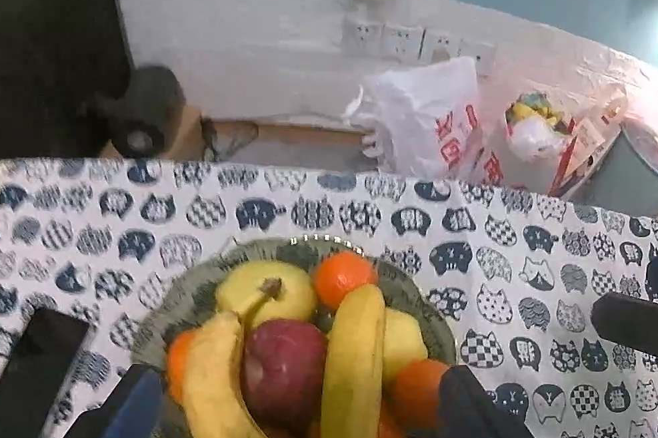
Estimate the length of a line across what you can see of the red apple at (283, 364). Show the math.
Actual size ≈ 6.9 cm
Edge pixels: (274, 425), (290, 319)
Apparent size = √((290 − 274)² + (425 − 319)²) = 107 px
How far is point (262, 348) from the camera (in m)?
0.248
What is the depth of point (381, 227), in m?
0.393
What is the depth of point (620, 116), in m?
0.687
